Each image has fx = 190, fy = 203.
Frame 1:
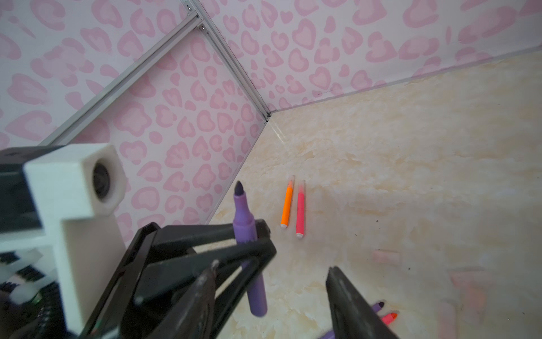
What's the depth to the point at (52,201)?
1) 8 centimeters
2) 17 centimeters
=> 1
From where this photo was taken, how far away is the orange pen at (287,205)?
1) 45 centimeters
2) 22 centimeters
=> 1
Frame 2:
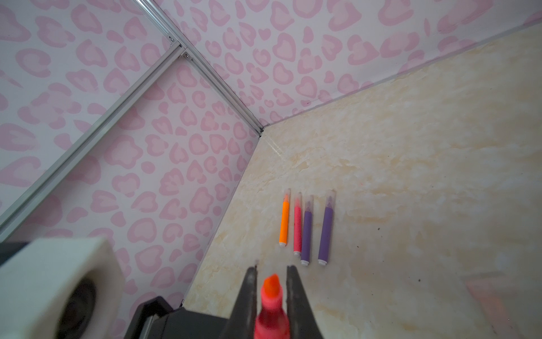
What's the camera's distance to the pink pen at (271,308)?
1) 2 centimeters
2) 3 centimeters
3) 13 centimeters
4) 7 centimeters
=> 4
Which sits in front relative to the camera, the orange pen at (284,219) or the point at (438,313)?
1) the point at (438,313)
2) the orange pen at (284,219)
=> 1
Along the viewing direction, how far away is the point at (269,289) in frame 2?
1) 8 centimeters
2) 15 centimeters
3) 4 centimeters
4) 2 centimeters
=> 1
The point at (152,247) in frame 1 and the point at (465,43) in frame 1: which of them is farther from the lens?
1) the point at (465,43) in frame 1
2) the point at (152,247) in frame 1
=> 1
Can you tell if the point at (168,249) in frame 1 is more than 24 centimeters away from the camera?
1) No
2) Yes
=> 1
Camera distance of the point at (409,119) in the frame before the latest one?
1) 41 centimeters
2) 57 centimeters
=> 1
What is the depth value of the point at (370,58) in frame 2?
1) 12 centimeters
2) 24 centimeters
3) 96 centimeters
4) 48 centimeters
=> 4
